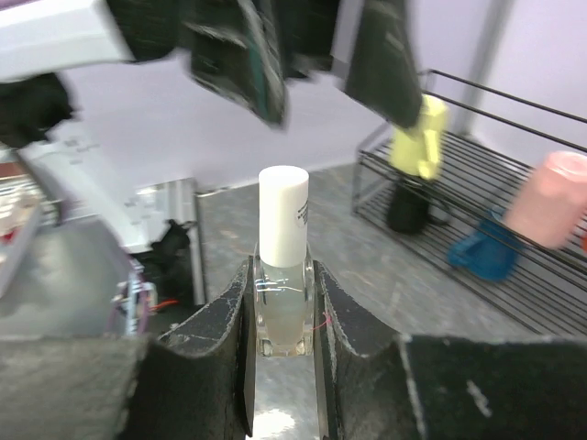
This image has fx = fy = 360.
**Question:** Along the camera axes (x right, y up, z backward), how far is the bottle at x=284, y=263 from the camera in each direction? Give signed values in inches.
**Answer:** -0.1, -0.6, -4.6

